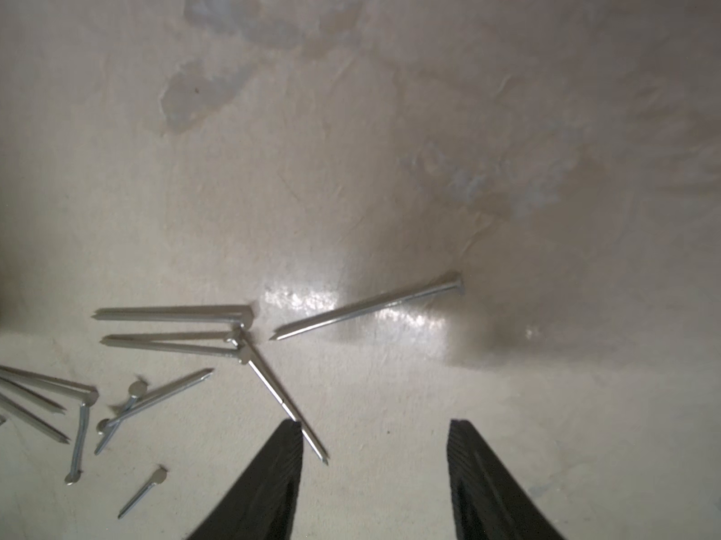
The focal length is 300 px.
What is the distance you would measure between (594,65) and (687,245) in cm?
5.5

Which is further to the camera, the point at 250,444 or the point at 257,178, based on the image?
the point at 250,444

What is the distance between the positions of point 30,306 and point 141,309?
0.190 feet

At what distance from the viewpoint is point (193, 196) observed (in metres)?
0.106

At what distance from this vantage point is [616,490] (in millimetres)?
120

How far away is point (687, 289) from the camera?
85mm

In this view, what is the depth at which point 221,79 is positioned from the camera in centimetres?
8.9

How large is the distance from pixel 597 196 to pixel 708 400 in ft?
0.268

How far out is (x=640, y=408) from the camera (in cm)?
10.3

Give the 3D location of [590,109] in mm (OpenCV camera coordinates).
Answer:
(58, -38, 74)

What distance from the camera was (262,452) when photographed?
0.267 ft

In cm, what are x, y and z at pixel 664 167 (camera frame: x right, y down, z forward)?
(8.0, -2.5, 7.5)

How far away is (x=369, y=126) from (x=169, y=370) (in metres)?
0.133

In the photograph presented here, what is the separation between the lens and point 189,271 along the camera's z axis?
119 millimetres

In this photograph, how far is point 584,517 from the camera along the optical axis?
0.129 m

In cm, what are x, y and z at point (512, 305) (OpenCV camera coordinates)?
(5.0, 1.1, 9.8)

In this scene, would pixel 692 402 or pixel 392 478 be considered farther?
pixel 392 478

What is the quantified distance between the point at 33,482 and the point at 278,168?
0.899ft

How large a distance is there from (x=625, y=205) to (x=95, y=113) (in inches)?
6.39

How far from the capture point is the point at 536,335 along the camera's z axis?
3.97 inches

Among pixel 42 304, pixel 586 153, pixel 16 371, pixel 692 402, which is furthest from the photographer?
pixel 16 371

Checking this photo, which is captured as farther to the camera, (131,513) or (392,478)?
(131,513)

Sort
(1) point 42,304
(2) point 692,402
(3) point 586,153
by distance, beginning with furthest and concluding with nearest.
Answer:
(1) point 42,304, (2) point 692,402, (3) point 586,153
